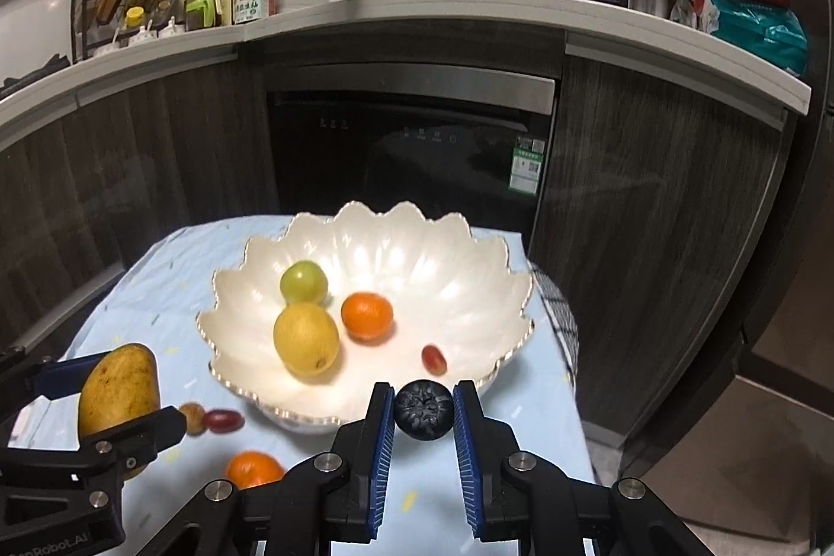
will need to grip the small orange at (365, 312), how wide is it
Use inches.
1.8 inches
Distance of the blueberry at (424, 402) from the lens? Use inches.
4.4 inches
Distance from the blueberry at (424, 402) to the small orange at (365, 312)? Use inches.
8.1 inches
